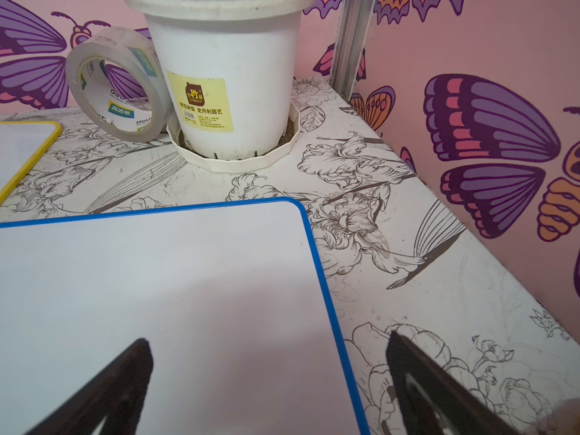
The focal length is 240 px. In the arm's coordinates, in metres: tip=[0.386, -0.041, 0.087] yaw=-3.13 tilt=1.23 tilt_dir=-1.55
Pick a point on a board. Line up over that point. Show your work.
Board: at (207, 280)
Going straight down, the gripper lands at: (272, 393)
Error right in the picture: about -0.052 m
Error up in the picture: about 0.070 m
Picture right, in the arm's axes = (cos(yaw), sin(yaw)) = (cos(-3.13), sin(-3.13)) = (-1.000, -0.012)
Picture up, in the arm's axes = (-sin(yaw), cos(yaw)) = (0.012, -1.000)
Move = error right * picture right + error up * picture up = -0.052 * (-1.000, -0.012) + 0.070 * (0.012, -1.000) = (0.053, -0.069) m
Target = tip + move = (0.386, -0.041) + (0.053, -0.069) = (0.439, -0.110) m
Distance to move = sqrt(0.053^2 + (-0.069)^2) = 0.087 m
Lined up already (within 0.02 m)? 0.087 >= 0.02, so no
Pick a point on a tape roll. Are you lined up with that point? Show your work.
Tape roll: at (132, 115)
Going straight down, the gripper lands at: (272, 393)
Error right in the picture: about -0.182 m
Error up in the picture: about 0.272 m
Picture right, in the arm's axes = (cos(yaw), sin(yaw)) = (cos(-3.13), sin(-3.13)) = (-1.000, -0.012)
Picture up, in the arm's axes = (-sin(yaw), cos(yaw)) = (0.012, -1.000)
Move = error right * picture right + error up * picture up = -0.182 * (-1.000, -0.012) + 0.272 * (0.012, -1.000) = (0.185, -0.270) m
Target = tip + move = (0.386, -0.041) + (0.185, -0.270) = (0.571, -0.311) m
Distance to move = sqrt(0.185^2 + (-0.270)^2) = 0.327 m
Lined up (within 0.02 m)? 0.327 >= 0.02, so no
